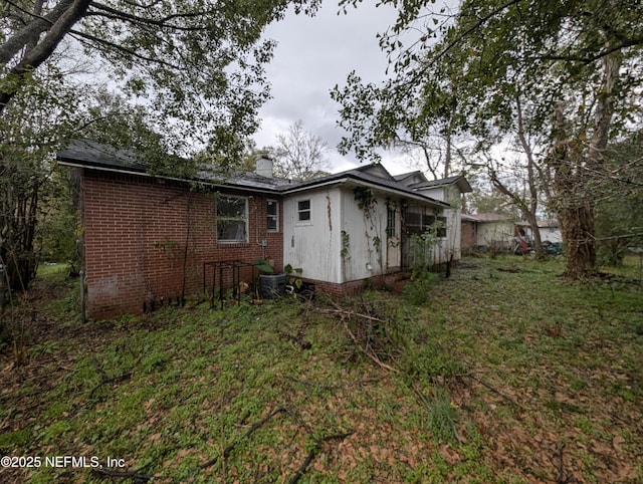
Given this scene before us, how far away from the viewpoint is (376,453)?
1956 mm

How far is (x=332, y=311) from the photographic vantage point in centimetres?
400

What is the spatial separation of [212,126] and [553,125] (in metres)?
6.68

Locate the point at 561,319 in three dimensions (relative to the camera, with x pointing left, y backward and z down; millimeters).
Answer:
(-4801, -4695, 1560)

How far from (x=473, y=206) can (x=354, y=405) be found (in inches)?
1223

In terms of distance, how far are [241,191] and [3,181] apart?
404 centimetres

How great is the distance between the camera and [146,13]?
5336 millimetres

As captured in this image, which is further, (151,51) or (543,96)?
(151,51)

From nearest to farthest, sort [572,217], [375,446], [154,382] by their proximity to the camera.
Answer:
1. [375,446]
2. [154,382]
3. [572,217]

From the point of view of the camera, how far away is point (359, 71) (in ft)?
12.4

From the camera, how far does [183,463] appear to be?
1.88 metres

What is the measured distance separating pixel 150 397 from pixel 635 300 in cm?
991

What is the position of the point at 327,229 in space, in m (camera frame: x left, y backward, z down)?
(-0.15, -6.20, -0.33)

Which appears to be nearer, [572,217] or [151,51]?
[151,51]

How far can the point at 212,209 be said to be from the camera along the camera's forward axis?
613cm

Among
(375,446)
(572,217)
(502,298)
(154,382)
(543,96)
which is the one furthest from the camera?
(572,217)

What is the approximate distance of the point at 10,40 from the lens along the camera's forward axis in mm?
3996

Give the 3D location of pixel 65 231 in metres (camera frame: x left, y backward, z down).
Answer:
(7.21, -6.61, -0.30)

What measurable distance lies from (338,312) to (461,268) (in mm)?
9189

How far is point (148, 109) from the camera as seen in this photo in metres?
4.96

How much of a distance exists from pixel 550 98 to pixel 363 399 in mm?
5247

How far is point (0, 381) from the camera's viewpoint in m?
2.89

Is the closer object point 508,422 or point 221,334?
point 508,422
